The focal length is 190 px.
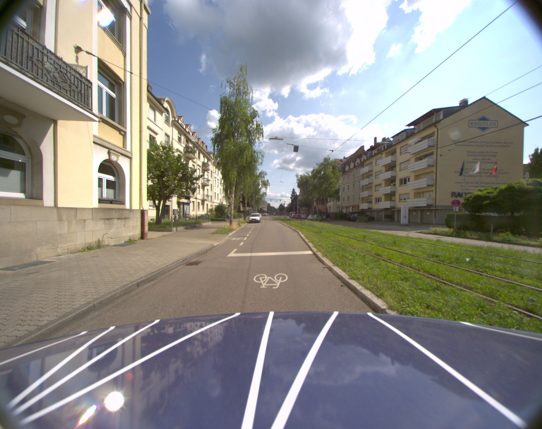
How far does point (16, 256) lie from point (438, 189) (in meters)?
37.5

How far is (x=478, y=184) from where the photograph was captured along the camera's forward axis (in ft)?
88.4

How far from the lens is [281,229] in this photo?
18538mm

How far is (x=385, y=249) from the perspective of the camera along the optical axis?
8.58 metres

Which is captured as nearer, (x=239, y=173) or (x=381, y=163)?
(x=239, y=173)

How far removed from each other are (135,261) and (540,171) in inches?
2123

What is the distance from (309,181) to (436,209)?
95.6 ft

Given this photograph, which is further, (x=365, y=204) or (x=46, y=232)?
(x=365, y=204)

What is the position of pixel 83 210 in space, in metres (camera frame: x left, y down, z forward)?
(6.65, -0.21, 6.72)

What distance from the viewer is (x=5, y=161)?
4.95 metres

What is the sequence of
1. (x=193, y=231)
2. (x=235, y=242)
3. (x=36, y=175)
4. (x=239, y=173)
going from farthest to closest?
1. (x=239, y=173)
2. (x=193, y=231)
3. (x=235, y=242)
4. (x=36, y=175)

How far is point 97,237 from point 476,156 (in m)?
41.5

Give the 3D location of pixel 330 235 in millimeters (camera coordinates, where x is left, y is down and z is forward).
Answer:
(-3954, 1308, 12976)

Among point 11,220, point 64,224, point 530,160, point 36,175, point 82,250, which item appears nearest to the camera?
point 11,220

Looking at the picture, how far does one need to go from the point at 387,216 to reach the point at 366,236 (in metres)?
30.1

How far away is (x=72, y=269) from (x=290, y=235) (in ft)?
34.6

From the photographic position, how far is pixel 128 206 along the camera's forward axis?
9.09 meters

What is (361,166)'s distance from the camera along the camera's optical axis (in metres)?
48.4

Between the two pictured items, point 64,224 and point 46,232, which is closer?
point 46,232

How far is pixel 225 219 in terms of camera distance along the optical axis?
104 feet

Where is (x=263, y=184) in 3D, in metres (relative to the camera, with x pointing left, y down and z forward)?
(1.38, -5.31, 31.48)

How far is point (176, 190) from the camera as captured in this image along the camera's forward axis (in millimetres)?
14675

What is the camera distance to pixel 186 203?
29869 millimetres
